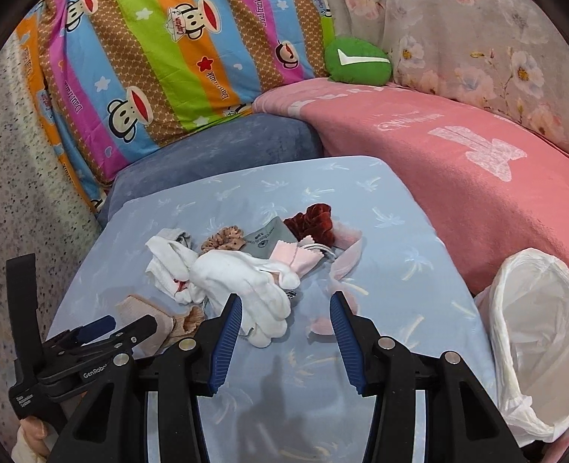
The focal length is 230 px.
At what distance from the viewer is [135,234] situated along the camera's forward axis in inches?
15.60

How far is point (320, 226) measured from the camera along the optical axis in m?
0.247

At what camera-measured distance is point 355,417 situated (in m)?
0.135

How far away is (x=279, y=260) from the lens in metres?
0.239

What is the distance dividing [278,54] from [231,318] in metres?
1.126

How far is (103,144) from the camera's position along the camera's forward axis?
2.161 feet

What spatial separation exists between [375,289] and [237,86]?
0.989m

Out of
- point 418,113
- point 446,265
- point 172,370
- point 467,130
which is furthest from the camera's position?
point 418,113

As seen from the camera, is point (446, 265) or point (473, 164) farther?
point (473, 164)

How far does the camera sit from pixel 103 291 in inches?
11.52

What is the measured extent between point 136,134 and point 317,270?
0.902 m

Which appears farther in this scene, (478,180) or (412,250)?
(478,180)

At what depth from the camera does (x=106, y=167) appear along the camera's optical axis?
2.371ft

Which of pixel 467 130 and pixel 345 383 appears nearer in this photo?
pixel 345 383

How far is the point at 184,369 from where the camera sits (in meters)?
0.060

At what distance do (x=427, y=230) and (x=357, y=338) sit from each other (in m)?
0.254

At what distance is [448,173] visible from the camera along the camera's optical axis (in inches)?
13.10

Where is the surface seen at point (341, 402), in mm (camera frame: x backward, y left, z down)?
(-148, -47, 138)

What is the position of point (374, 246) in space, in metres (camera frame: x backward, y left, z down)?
(-0.268, -0.110, 0.018)

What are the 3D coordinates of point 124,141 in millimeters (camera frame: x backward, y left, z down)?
(-713, 637, -368)

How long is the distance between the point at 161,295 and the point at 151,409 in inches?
5.91

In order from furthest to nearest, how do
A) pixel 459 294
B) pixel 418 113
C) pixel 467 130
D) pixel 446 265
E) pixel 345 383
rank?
pixel 418 113, pixel 467 130, pixel 446 265, pixel 459 294, pixel 345 383

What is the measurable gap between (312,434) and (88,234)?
98.0 cm
